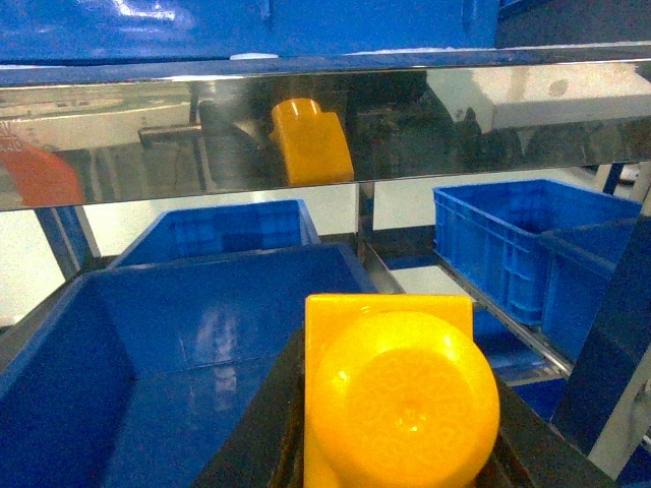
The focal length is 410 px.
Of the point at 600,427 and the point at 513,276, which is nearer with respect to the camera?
the point at 600,427

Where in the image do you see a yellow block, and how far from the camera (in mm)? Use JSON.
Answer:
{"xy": [399, 402], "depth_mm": 63}

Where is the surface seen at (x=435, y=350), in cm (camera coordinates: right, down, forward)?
(1.6, 1.5, 6.4)

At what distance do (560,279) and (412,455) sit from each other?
60.6 centimetres

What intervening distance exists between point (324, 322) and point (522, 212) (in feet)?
3.634

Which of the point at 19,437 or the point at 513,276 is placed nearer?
the point at 19,437

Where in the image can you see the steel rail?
(326,126)

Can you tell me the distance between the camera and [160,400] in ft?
1.803

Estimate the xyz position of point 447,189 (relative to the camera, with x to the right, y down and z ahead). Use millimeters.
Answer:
(276, -156, 1009)

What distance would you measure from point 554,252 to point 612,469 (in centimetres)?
34.1

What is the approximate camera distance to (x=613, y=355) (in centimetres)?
25.6

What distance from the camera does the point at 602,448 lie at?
0.283m

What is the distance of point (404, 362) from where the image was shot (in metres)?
0.064

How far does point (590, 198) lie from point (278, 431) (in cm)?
102.4

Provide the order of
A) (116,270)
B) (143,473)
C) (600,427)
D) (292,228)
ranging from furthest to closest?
1. (292,228)
2. (116,270)
3. (143,473)
4. (600,427)

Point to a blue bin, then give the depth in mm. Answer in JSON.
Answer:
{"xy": [194, 337], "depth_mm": 587}

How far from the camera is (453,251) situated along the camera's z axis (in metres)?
0.946

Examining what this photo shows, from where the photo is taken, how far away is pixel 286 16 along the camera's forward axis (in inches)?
7.76

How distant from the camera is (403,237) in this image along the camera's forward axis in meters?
1.033

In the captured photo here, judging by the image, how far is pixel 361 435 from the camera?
63mm
